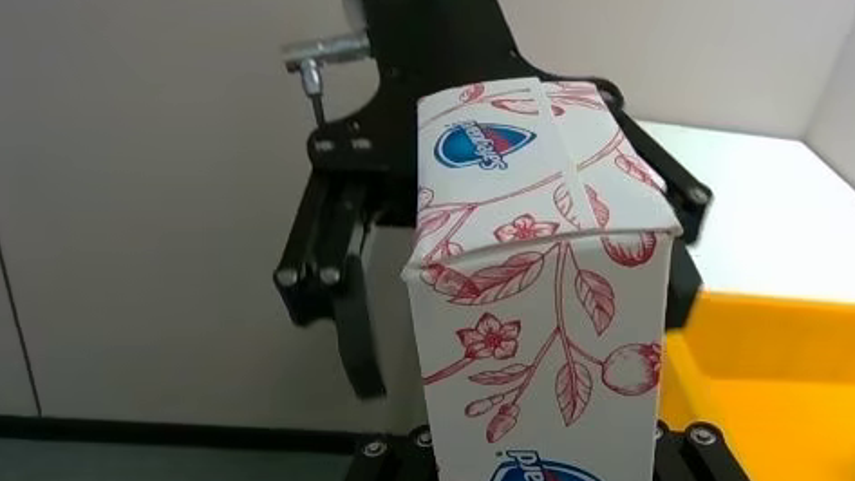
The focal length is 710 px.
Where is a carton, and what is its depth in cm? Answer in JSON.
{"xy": [537, 266], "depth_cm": 9.9}
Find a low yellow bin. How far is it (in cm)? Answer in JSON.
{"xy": [799, 380], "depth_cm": 49.4}
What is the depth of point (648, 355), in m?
0.110
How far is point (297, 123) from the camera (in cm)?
87.8
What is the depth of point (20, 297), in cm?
99.7
